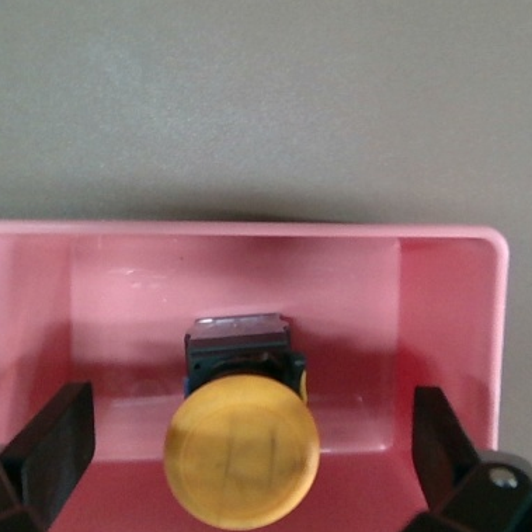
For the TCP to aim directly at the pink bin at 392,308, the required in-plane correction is 50 mm to the right and 11 mm up.
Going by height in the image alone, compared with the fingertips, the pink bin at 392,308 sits higher.
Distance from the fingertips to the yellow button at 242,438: 33 mm.
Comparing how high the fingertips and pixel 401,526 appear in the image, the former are higher.
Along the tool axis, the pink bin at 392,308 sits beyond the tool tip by 54 mm.
